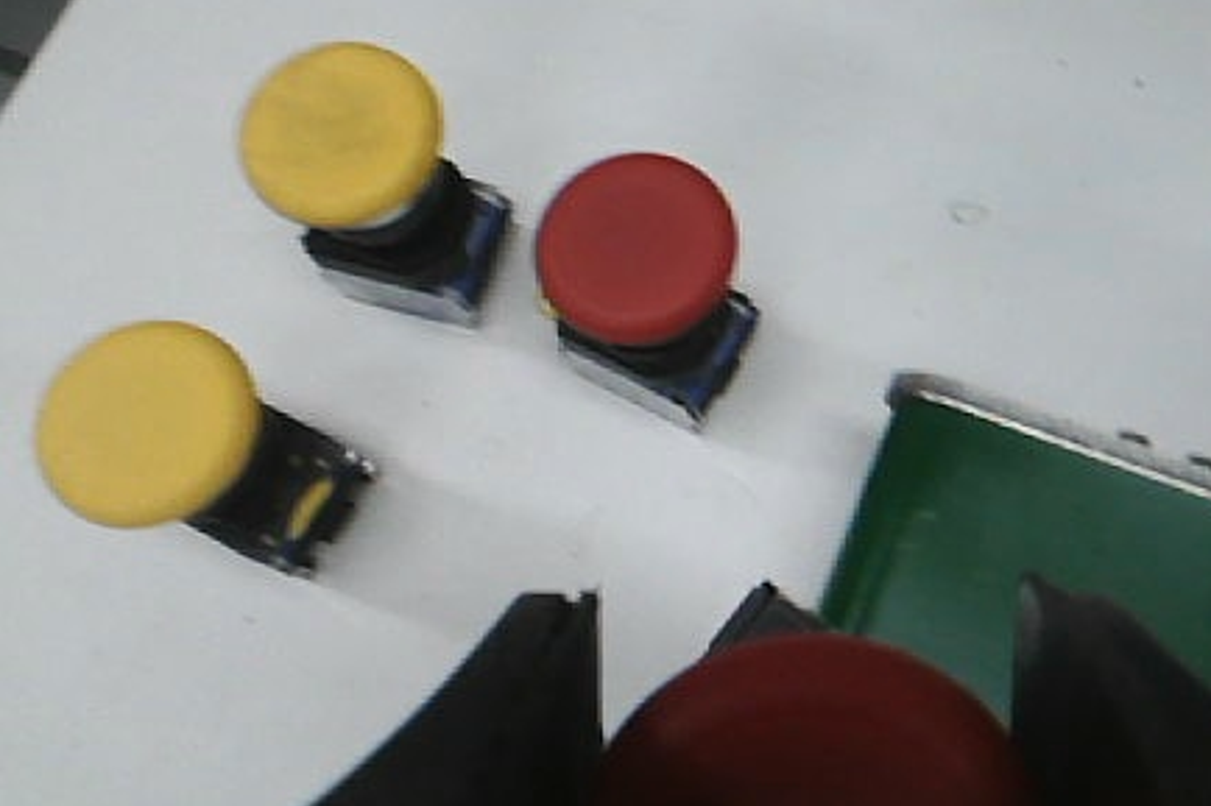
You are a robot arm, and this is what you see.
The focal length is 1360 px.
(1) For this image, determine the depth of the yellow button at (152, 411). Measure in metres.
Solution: 0.245 m.
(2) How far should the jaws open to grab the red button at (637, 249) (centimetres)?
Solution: 3.7 cm.
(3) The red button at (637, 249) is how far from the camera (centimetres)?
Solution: 25.3 cm.
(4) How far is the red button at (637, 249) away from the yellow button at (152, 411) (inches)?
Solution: 3.6 in.
